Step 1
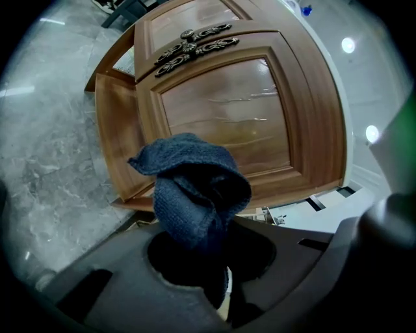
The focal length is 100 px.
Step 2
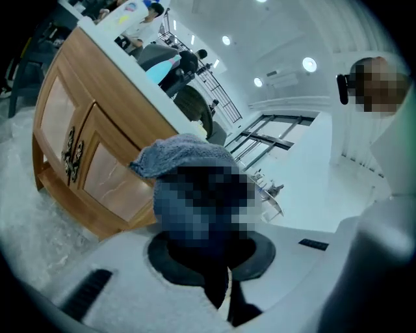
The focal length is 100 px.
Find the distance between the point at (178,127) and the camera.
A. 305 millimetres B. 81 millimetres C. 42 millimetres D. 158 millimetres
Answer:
D
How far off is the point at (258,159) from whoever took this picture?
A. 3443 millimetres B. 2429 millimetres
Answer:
A
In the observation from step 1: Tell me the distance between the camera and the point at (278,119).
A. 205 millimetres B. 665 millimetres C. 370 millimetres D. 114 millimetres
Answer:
D
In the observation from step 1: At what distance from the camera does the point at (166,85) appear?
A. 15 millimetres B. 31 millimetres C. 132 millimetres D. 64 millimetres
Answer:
C
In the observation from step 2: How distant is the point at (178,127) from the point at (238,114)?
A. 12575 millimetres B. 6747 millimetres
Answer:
B
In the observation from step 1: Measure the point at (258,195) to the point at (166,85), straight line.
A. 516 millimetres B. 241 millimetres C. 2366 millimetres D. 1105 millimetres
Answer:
B
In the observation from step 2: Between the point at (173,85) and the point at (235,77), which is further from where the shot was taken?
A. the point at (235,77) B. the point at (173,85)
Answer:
A
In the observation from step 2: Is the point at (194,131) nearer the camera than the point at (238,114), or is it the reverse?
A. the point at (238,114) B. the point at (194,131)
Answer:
B
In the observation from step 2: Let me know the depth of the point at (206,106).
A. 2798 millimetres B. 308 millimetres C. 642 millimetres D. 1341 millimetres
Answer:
C
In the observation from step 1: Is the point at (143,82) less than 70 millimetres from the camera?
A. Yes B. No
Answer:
B
